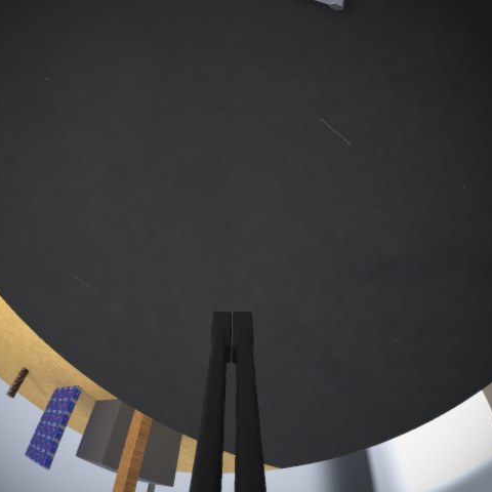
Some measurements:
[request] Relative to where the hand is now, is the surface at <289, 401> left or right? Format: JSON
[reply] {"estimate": "right"}
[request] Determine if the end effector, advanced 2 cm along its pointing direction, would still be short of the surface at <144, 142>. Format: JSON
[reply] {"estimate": true}
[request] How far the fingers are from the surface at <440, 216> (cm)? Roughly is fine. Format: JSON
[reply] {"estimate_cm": 16}
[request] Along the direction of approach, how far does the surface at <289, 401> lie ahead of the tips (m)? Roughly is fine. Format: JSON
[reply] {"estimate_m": 0.04}
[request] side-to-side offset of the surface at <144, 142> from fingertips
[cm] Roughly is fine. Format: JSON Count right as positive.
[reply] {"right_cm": -5}
